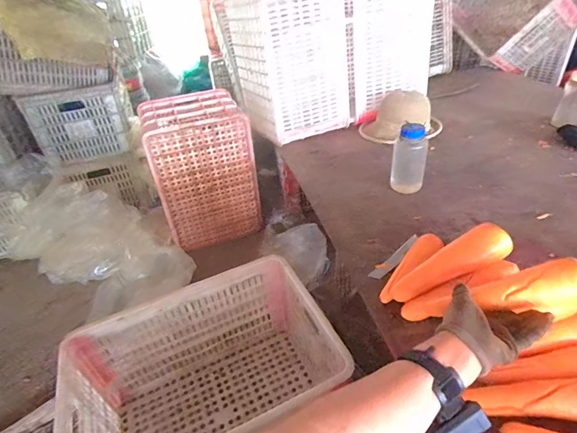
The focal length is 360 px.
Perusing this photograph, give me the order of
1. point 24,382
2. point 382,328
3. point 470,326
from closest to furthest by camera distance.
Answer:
point 470,326, point 382,328, point 24,382

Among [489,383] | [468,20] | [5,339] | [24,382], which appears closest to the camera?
[489,383]

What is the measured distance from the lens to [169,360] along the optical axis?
2.989ft

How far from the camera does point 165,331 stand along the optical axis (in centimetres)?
85.7

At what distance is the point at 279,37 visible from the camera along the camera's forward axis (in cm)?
109.1

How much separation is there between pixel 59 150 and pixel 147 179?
1.100ft

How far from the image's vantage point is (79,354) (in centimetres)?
76.5

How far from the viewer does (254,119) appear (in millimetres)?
1449

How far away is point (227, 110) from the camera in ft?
3.812

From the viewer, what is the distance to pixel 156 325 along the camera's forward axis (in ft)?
2.743

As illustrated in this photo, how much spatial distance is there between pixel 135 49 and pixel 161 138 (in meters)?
0.862

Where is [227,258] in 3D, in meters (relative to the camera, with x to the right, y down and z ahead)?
(-0.251, 0.172, 1.462)

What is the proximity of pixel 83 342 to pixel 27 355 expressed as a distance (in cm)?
46.3

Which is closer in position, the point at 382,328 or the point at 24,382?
the point at 382,328

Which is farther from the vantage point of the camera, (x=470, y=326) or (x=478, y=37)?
(x=478, y=37)

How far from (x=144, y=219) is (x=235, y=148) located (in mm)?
407

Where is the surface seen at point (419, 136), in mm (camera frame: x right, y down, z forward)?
(313, -191, 858)

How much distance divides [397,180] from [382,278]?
1.034ft

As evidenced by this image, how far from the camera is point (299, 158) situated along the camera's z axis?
3.763 ft

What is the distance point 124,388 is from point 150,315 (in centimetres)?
23.5

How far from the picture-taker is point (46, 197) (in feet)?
3.712

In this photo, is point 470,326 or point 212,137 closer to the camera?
point 470,326

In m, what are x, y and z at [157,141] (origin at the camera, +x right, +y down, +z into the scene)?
(-0.401, -0.228, 1.078)
